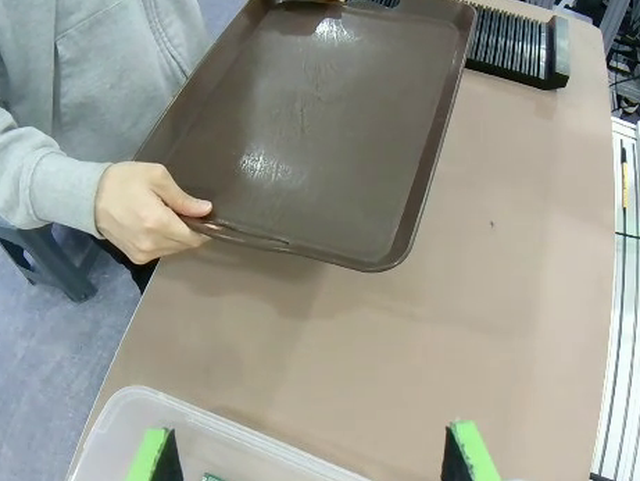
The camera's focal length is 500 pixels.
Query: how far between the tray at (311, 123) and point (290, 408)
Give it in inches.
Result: 12 in
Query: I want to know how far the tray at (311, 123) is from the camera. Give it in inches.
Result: 20 in
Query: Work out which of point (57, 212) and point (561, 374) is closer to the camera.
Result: Point (57, 212)
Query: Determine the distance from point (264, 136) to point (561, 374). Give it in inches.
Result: 17 in
